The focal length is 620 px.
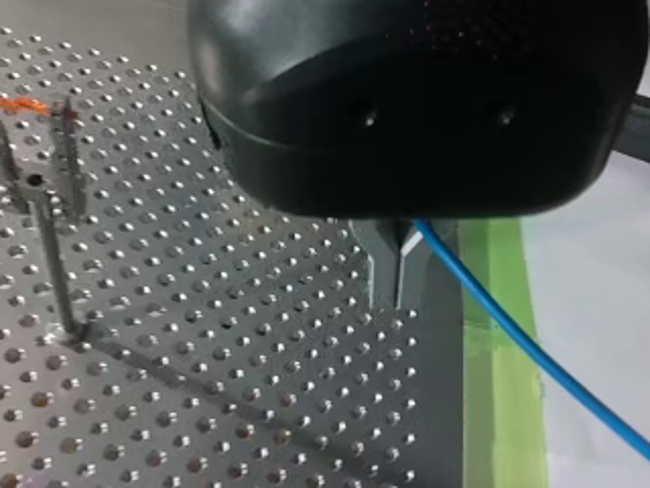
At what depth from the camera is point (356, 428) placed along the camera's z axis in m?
0.337

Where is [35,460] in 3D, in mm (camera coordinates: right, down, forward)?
(-136, 102, 294)

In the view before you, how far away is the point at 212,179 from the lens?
410 millimetres

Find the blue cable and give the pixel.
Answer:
(527, 344)

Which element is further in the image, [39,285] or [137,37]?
[137,37]

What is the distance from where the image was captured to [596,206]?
481 mm

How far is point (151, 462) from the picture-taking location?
30.4cm

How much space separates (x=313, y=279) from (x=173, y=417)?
0.118 m

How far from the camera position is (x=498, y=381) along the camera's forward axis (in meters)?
0.373

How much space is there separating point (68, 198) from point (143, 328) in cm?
12.2

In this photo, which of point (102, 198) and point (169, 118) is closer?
point (102, 198)

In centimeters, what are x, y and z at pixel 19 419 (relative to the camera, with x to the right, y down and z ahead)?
(-14.7, 8.5, 30.2)

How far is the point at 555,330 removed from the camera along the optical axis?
0.404 metres

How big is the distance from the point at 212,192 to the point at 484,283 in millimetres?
191

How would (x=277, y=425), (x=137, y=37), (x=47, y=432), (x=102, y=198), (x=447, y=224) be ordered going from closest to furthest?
1. (x=47, y=432)
2. (x=277, y=425)
3. (x=102, y=198)
4. (x=447, y=224)
5. (x=137, y=37)

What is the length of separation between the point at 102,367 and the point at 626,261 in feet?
1.208

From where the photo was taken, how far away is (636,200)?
0.496 m

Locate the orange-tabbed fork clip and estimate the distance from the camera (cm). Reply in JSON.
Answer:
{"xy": [66, 145], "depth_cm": 21.6}

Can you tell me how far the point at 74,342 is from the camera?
12.94 inches
